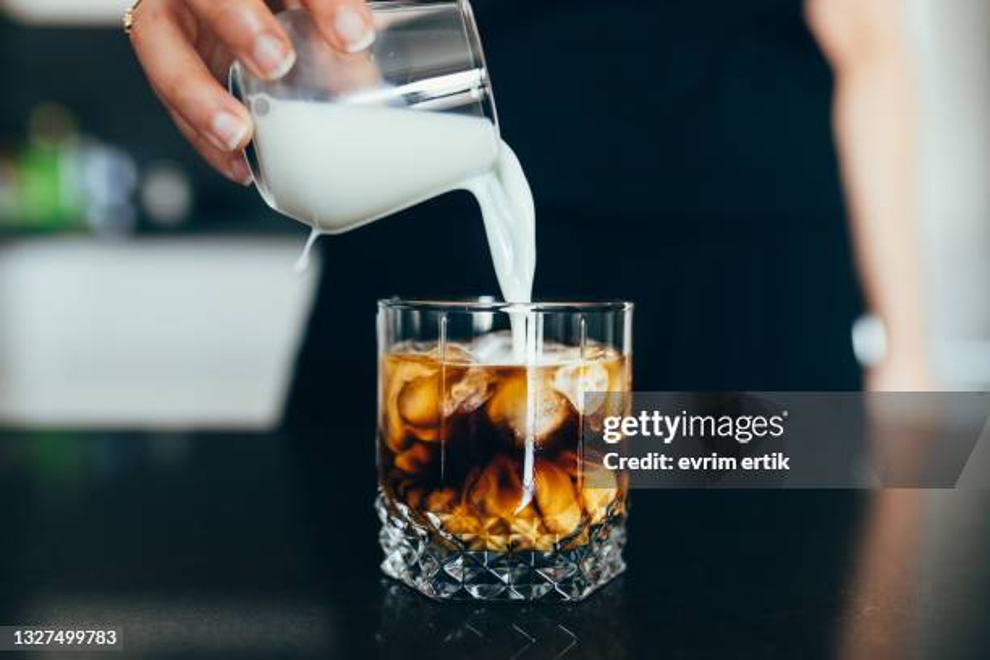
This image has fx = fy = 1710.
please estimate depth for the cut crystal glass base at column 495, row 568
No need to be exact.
55 centimetres

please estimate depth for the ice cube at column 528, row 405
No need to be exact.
55 centimetres

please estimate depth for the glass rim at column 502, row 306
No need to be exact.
55 centimetres

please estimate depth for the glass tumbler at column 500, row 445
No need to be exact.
55 centimetres

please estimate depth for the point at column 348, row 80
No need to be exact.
55 centimetres

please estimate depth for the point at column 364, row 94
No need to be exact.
56 centimetres

